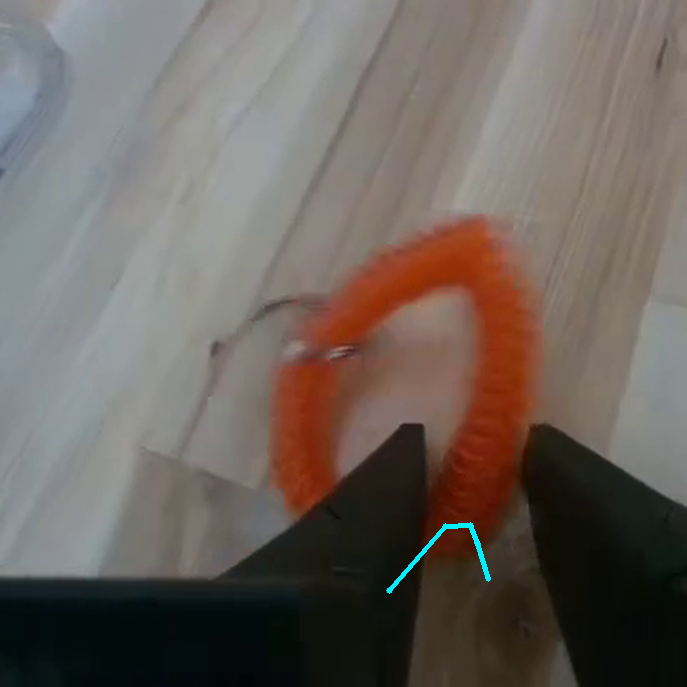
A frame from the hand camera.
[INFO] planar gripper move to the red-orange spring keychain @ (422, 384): Left: 11 mm, up: 16 mm.
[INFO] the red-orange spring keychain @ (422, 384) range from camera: 100 mm.
